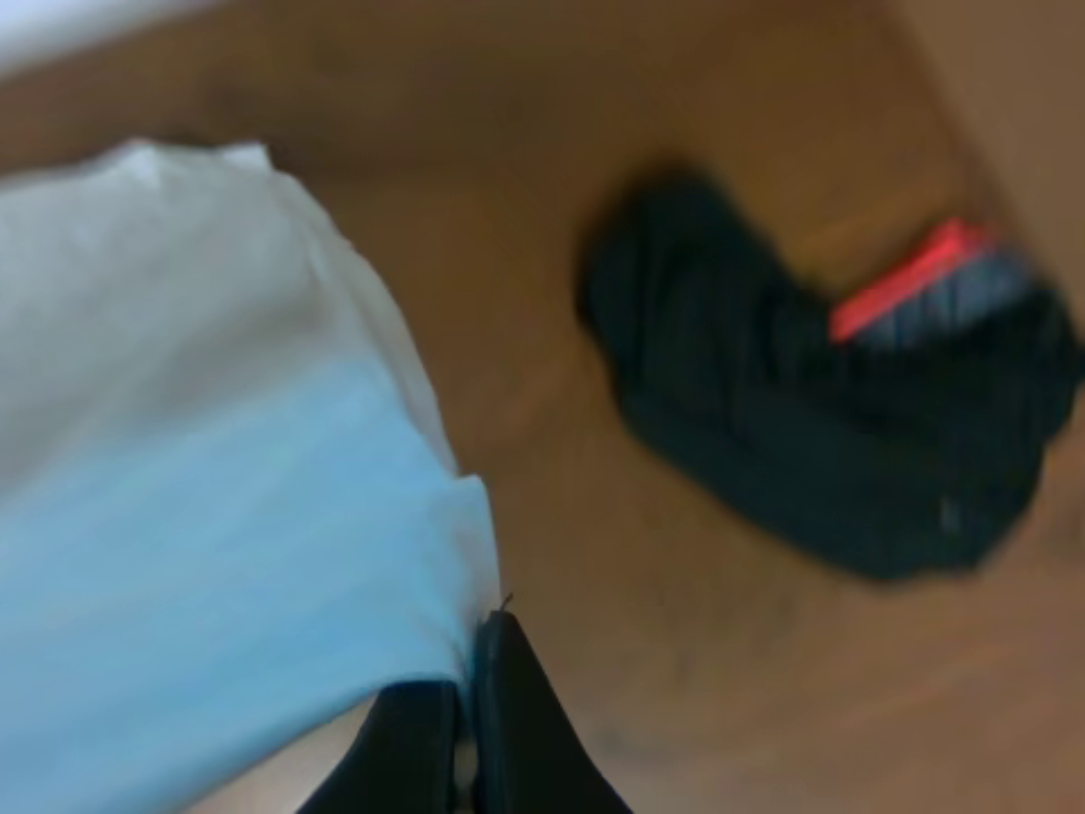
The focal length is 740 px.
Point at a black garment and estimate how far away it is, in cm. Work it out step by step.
Position in the image: (871, 448)
Endpoints: (582, 309), (1041, 462)
Apparent size = √((1041 - 582)² + (462 - 309)²) = 484 px
Physical size ≈ 29.3 cm
Distance = focal length · physical size / apparent size = 740 · 29.3 / 484 = 44.8 cm
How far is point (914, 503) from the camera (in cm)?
42.6
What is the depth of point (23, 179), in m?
0.46
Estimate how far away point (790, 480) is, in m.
0.42
